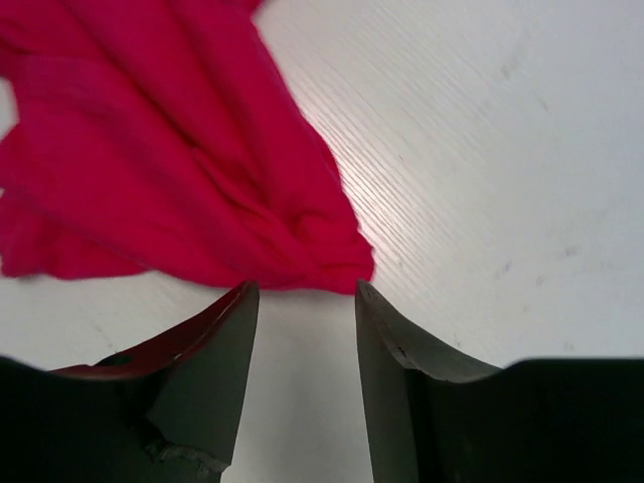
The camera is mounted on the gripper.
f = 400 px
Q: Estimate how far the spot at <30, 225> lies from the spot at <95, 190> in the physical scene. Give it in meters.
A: Roughly 0.057 meters.
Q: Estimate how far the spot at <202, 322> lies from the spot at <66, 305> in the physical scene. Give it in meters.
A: Roughly 0.209 meters.
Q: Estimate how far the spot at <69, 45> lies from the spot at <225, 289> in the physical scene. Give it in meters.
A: Roughly 0.175 meters.
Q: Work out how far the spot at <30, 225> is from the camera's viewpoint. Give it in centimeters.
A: About 25.3 centimeters from the camera.
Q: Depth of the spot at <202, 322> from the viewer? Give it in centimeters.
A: About 10.0 centimeters.
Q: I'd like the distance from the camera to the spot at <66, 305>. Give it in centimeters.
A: Its depth is about 25.6 centimeters.
